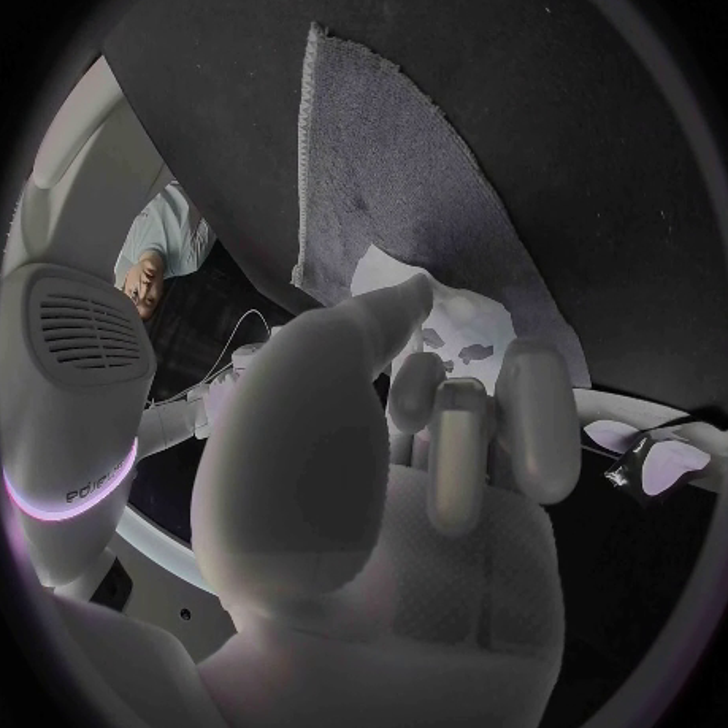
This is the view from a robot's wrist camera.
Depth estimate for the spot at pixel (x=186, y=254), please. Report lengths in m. 0.70 m or so.
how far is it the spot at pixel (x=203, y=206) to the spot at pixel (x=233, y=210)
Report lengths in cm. Around 8 cm, point to point.
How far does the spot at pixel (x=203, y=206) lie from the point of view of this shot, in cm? About 20 cm from the camera.
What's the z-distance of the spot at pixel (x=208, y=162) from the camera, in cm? Close to 12 cm.
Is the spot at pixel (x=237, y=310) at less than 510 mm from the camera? No
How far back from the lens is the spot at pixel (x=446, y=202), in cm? 8 cm or so.
